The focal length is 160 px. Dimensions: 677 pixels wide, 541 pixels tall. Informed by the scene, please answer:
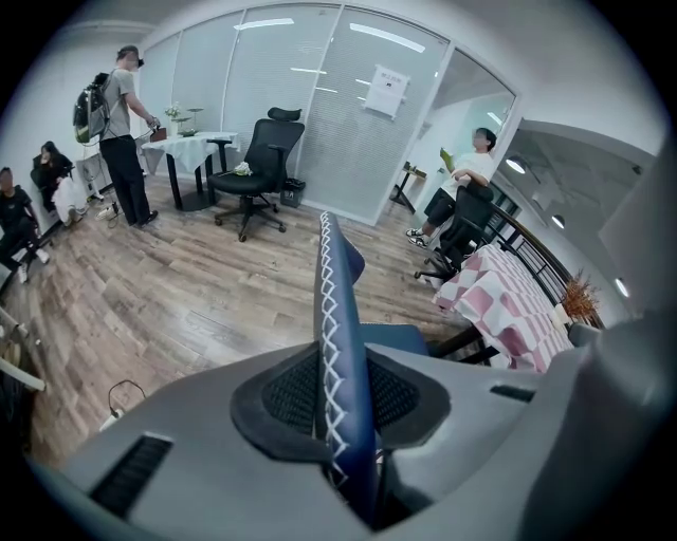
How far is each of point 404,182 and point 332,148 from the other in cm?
242.8

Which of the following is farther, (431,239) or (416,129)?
(431,239)

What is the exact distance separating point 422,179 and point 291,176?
2.825 metres

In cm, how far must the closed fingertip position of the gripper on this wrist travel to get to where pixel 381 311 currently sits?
111.7

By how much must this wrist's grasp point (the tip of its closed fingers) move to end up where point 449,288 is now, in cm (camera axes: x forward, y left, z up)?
(51.2, -49.1, -4.3)

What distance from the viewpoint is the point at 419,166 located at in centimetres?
315.4

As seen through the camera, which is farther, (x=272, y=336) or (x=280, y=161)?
(x=280, y=161)

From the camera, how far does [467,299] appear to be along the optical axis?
0.429 m

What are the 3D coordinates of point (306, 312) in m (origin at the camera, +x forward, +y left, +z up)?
(0.983, 0.192, -0.286)

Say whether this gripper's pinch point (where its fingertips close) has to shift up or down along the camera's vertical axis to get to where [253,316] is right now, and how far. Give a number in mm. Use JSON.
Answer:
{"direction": "down", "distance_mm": 239}

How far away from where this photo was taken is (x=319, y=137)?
4.746 feet

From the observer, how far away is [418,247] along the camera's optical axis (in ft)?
6.713

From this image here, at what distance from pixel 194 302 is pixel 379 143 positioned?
2.137 metres

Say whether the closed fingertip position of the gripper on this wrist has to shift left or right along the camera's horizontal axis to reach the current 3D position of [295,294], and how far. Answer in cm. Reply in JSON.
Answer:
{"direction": "left", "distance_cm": 28.5}

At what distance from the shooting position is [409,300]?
4.258ft

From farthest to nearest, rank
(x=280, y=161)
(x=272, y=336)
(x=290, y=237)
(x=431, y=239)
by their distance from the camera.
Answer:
(x=431, y=239)
(x=290, y=237)
(x=280, y=161)
(x=272, y=336)

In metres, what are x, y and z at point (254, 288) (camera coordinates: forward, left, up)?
(0.989, 0.545, -0.145)

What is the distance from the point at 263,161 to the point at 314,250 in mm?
953

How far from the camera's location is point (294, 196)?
178.7 cm

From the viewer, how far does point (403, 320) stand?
1.128 metres

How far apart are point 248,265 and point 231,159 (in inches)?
60.78

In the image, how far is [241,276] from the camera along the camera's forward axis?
102.5cm

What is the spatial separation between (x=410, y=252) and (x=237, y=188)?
192.5 cm

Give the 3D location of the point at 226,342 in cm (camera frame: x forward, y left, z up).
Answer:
(71.5, 58.9, -40.8)

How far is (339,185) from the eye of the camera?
1.802m

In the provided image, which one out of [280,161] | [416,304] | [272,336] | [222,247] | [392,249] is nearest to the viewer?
[272,336]

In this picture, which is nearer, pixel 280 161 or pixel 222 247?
pixel 280 161
